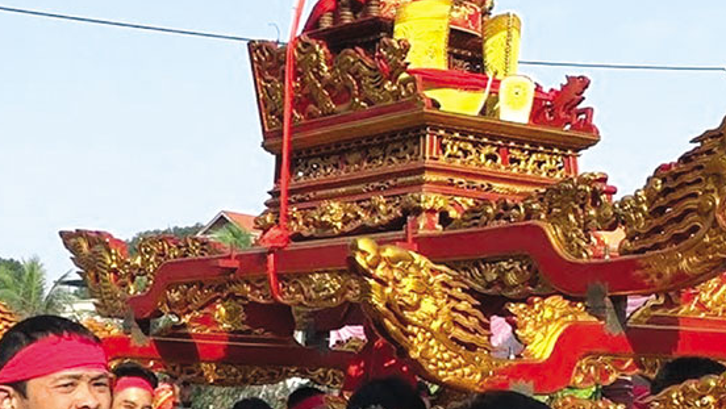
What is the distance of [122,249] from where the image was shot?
5631 mm

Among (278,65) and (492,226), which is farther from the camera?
(278,65)

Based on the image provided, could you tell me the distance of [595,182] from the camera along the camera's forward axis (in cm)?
379

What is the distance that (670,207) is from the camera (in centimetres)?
366

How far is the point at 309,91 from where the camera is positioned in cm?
487

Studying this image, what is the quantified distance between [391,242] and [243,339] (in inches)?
61.0

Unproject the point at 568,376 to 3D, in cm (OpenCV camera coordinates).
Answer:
(55, 46, 382)

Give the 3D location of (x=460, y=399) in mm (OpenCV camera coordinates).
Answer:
(289, 576, 4262)

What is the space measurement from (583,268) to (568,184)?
0.23 m

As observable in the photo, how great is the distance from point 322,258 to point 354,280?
193mm

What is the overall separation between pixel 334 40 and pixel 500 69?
576 mm

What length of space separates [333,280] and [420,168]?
43 centimetres

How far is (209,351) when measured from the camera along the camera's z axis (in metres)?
5.58

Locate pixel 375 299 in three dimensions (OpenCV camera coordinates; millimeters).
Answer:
(33, 234, 3590)

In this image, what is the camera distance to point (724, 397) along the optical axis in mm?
3114

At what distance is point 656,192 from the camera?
3702 mm

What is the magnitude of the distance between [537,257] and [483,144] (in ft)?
2.57

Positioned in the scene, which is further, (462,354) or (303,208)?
(303,208)

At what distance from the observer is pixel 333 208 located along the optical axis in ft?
15.3

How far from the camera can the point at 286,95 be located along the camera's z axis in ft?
16.0

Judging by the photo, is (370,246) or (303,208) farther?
(303,208)
